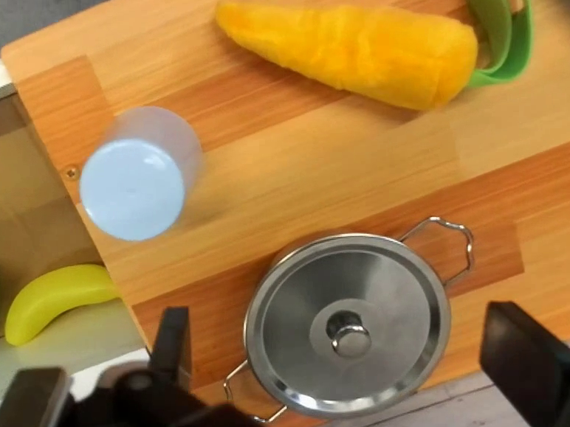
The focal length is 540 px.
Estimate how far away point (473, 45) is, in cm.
22.1
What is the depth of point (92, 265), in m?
0.377
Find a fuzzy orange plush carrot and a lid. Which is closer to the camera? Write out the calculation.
Fuzzy orange plush carrot: at (393, 54), depth ~ 22.0 cm
Lid: at (347, 324), depth ~ 28.2 cm
Depths: 22.0 < 28.2
Answer: fuzzy orange plush carrot
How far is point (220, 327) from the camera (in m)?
0.298
